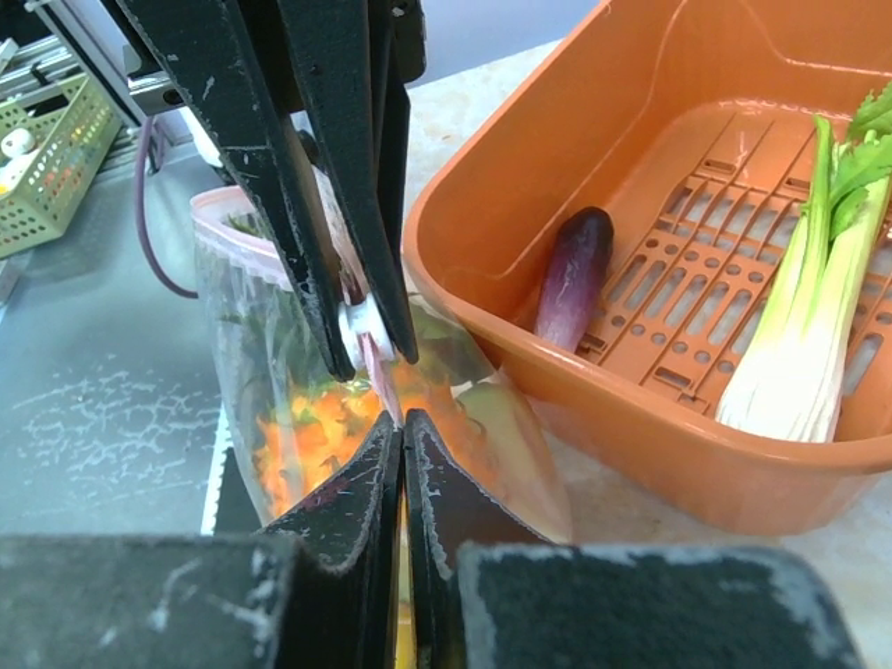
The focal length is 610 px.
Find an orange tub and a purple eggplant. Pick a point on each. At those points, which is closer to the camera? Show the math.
Orange tub: pixel (652, 128), depth ≈ 51.1 cm
Purple eggplant: pixel (583, 251), depth ≈ 43.4 cm
Comparison: 43.4 < 51.1
Answer: purple eggplant
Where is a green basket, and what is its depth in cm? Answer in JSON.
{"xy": [28, 212], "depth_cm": 75.2}
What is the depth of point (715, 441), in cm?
22.0
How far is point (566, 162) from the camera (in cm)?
44.6
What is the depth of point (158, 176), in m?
0.812
